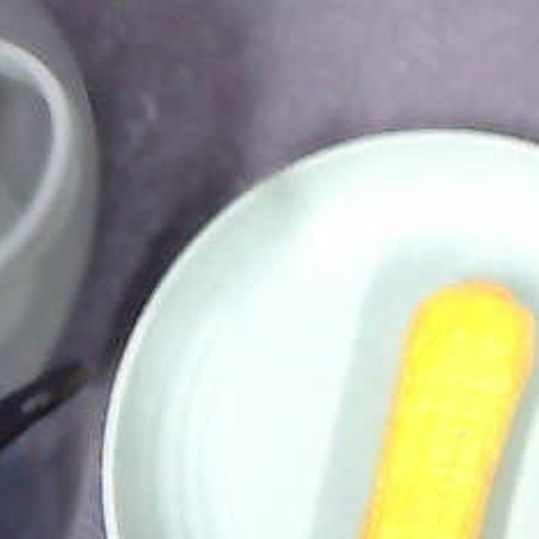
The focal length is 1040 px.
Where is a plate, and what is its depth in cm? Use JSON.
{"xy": [256, 374], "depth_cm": 34.5}
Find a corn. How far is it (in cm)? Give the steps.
Position in the image: (471, 342)
Edges: (375, 481), (485, 506)
Span in pixels = √((485 − 375)² + (506 − 481)²) = 113 px
True span ≈ 3.2 cm
Depth = focal length × true span / span in pixels = 1040 × 3.2 / 113 = 29.5 cm
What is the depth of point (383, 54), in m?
0.40
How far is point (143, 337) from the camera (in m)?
0.33
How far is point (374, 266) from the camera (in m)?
0.36
